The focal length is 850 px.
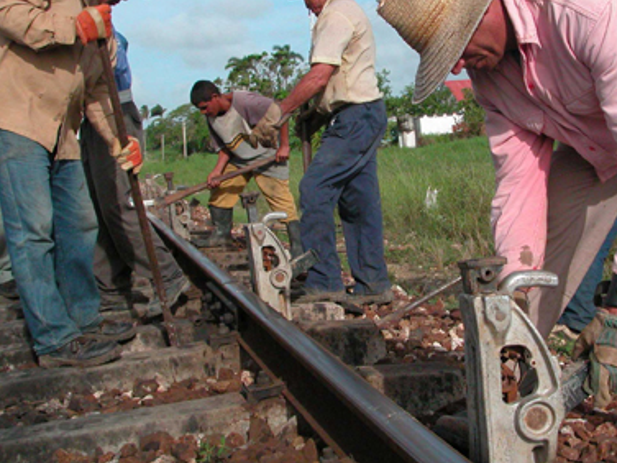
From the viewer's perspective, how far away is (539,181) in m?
2.69

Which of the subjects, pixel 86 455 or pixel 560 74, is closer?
pixel 560 74

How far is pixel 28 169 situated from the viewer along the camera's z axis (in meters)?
3.81

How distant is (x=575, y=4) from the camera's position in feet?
6.61

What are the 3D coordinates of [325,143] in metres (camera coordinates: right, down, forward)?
(0.10, -0.53, 5.07)

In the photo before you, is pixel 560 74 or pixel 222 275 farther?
pixel 222 275

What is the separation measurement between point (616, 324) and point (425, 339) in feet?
6.93

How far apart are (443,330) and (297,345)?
142cm

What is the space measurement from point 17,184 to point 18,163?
9 centimetres

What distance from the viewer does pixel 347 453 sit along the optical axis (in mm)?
2431

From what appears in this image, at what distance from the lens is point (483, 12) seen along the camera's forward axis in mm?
2132

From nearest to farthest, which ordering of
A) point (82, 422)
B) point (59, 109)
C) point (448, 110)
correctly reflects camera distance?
1. point (82, 422)
2. point (59, 109)
3. point (448, 110)

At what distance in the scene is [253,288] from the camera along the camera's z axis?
433 cm

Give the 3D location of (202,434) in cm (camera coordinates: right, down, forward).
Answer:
(-34, 66, 285)

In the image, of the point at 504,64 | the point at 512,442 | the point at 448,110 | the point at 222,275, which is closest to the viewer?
the point at 512,442

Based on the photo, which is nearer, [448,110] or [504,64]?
[504,64]

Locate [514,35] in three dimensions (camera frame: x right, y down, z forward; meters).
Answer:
(0.57, -0.55, 2.30)

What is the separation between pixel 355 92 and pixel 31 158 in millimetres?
2018

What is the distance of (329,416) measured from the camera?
8.62 feet

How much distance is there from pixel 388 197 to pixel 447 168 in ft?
8.60

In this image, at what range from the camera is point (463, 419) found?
2476mm

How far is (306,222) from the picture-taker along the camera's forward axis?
4.99m

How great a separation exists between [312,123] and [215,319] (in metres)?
1.98
